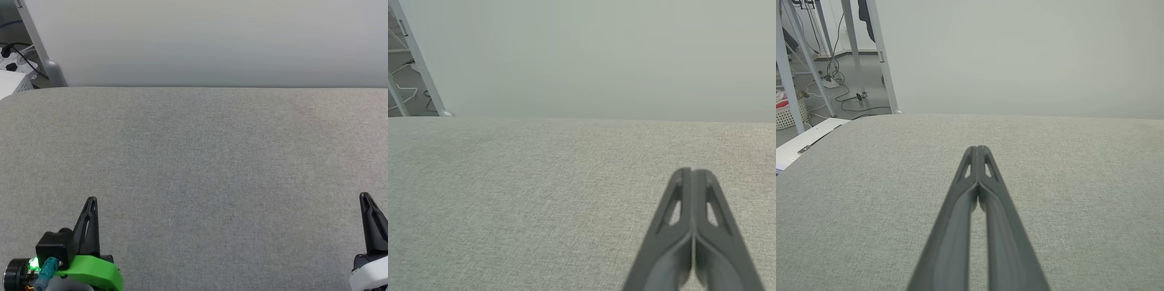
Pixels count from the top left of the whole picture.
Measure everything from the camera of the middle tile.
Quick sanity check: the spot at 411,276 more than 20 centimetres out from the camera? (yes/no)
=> yes
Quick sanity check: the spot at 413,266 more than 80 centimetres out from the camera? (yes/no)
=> no
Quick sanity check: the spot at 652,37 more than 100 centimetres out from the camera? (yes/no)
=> no
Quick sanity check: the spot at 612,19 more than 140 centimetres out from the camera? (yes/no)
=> no
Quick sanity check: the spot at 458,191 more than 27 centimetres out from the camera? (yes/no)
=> yes
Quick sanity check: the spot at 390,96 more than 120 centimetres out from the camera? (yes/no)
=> yes
